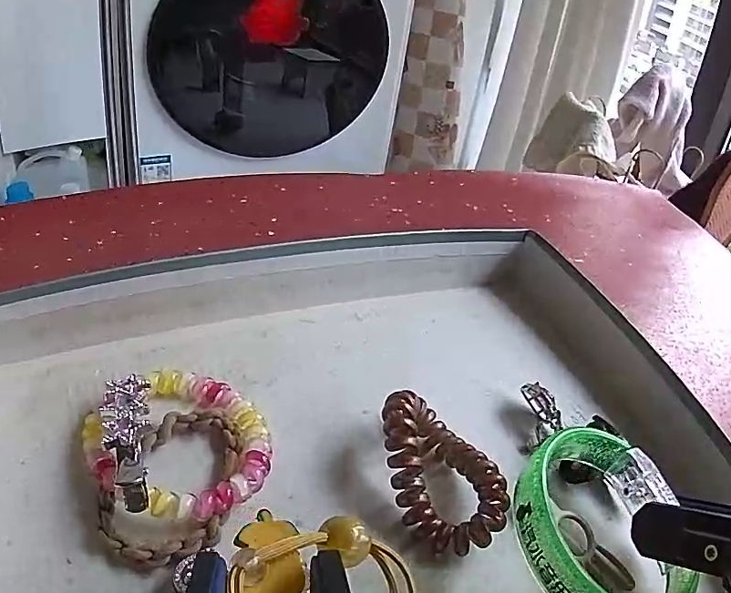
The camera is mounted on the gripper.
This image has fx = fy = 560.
Q: Between the surface at [192, 338] and the surface at [437, 72], which is nearer the lens? Reply in plain English.
A: From the camera's viewpoint, the closer of the surface at [437, 72] and the surface at [192, 338] is the surface at [192, 338].
Q: Between the surface at [520, 17] and the surface at [645, 508], which is nearer the lens? Reply in plain English.
A: From the camera's viewpoint, the closer of the surface at [645, 508] and the surface at [520, 17] is the surface at [645, 508].
Q: Between the surface at [24, 205] and the surface at [490, 207], which is nearer the lens? Reply in plain English.
A: From the camera's viewpoint, the closer of the surface at [490, 207] and the surface at [24, 205] is the surface at [24, 205].
Q: What's the depth of the surface at [650, 257] in this frame? A rough figure will do. Reply in plain English.
A: The estimated depth of the surface at [650, 257] from the camera is 16 inches.
